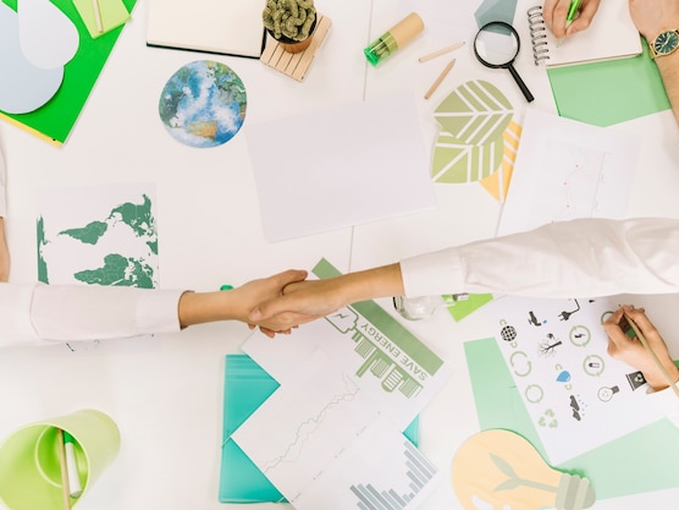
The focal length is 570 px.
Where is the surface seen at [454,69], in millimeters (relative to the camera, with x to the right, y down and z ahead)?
(229, -368, 1120)

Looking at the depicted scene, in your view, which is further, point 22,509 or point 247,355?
point 247,355

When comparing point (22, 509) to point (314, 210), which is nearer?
point (22, 509)

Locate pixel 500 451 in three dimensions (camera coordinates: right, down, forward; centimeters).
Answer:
(29, 36, 103)

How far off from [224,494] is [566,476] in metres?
0.62

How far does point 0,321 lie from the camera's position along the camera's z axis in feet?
3.22

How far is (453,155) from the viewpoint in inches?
43.3

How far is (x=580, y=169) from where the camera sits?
1091 mm

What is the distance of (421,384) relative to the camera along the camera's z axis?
104 cm

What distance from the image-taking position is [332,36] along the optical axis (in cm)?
113

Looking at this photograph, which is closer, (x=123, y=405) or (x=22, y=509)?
(x=22, y=509)

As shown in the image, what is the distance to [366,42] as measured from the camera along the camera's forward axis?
1128 mm

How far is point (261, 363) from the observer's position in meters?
1.05

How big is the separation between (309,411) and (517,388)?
38 centimetres

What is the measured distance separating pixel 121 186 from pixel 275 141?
0.31 m

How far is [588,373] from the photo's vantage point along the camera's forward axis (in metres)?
1.04

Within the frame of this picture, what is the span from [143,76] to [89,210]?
11.1 inches

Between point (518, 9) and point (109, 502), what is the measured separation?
1.22 metres

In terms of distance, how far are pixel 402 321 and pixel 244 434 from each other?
1.17 feet

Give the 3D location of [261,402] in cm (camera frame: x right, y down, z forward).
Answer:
(-14, 27, 105)

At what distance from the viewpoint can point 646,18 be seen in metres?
1.10
